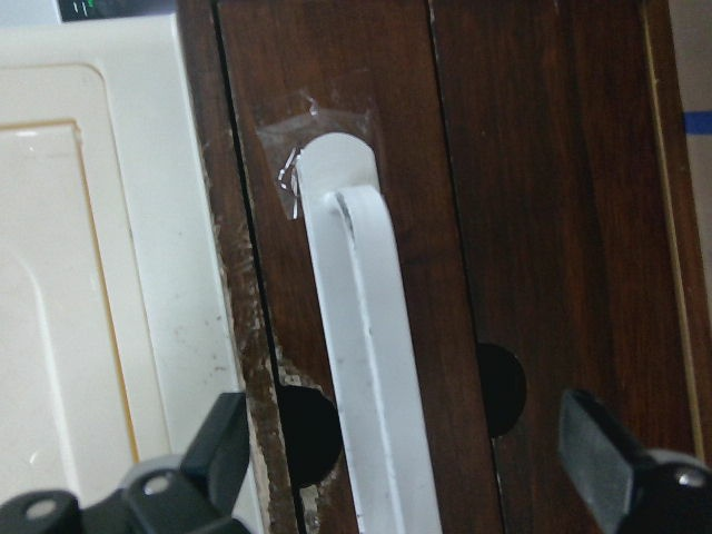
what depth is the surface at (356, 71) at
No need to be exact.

Approximately 18 cm.

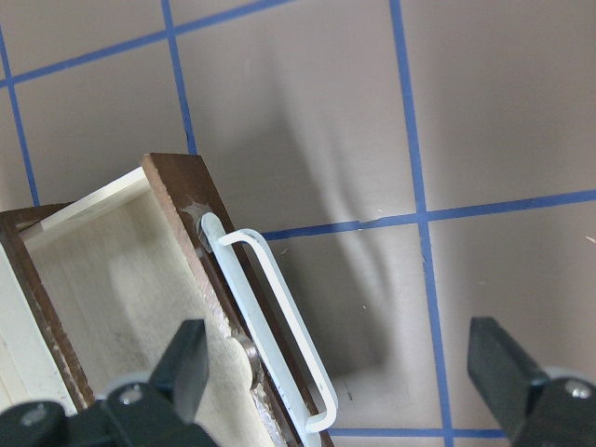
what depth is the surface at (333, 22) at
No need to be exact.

Approximately 40 cm.

